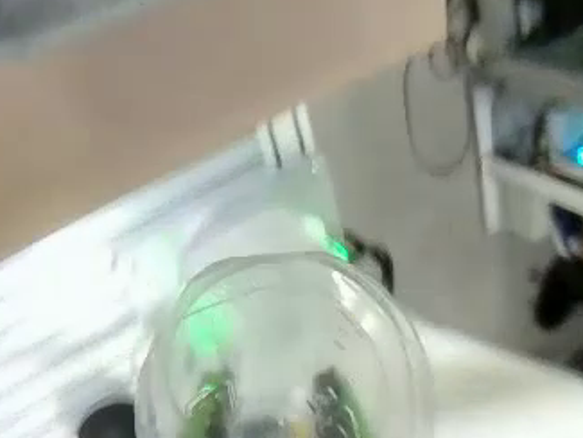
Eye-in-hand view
[INFO] distance from the surface at column 210, row 20 to the surface at column 454, row 49: 1.41 meters
[INFO] distance camera to the surface at column 210, row 20: 0.42 meters
[INFO] camera-to-surface at column 445, row 54 distance: 1.68 meters
[INFO] 3D distance between the surface at column 558, row 246 and the surface at column 261, row 36: 1.94 meters
[INFO] direct distance the surface at column 497, row 338–the surface at column 74, row 65: 2.11 meters
[INFO] estimated depth of the surface at column 261, row 36: 0.44 meters
[INFO] closest to lens, the surface at column 454, row 49 or the surface at column 74, row 65: the surface at column 74, row 65
